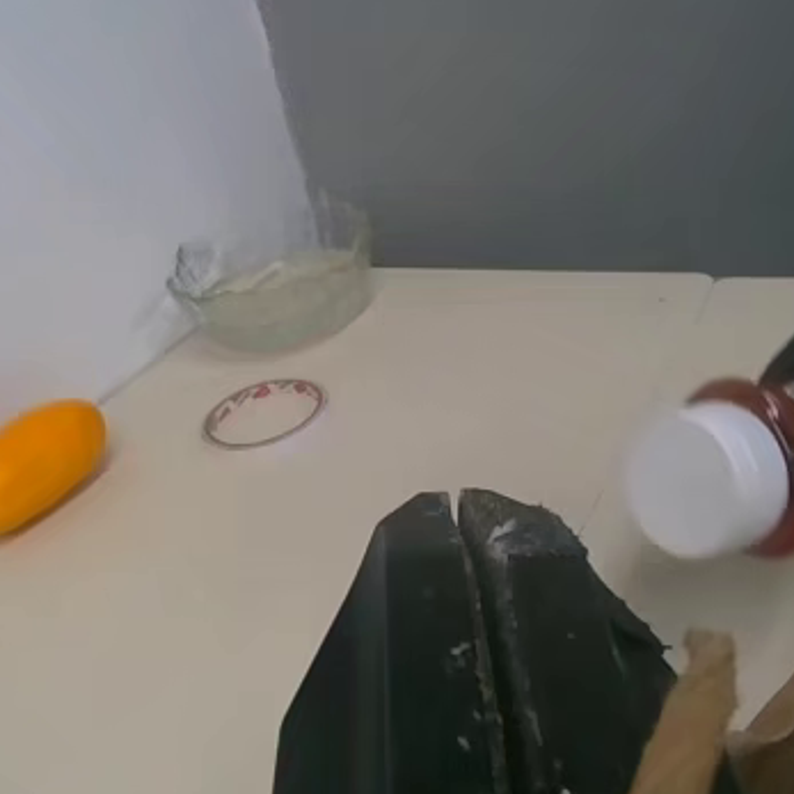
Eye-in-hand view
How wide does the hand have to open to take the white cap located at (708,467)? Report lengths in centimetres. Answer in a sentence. Edge to edge, the white cap located at (708,467) spans 5.1 centimetres.
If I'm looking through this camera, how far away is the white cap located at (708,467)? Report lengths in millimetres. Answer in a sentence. Relative to the camera, the white cap located at (708,467) sits at a depth of 289 millimetres.
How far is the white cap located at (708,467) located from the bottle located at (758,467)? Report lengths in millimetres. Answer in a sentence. The 3D distance between the white cap located at (708,467) and the bottle located at (758,467) comes to 15 millimetres.
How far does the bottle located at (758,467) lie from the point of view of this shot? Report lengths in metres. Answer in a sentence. The bottle located at (758,467) has a depth from the camera of 0.285 metres.
